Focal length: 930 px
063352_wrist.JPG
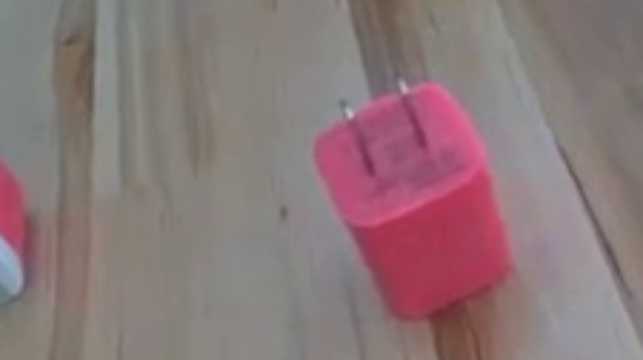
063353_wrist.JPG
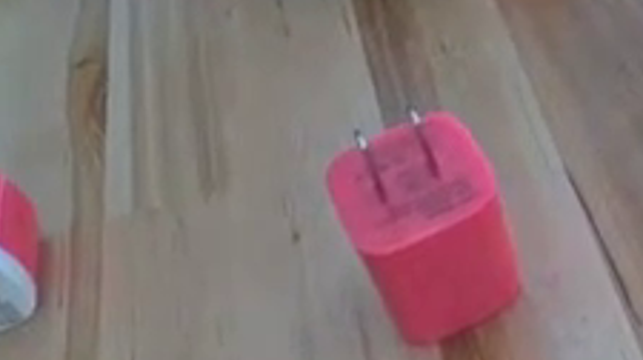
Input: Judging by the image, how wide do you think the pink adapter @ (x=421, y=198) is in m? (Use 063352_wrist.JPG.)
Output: About 0.032 m.
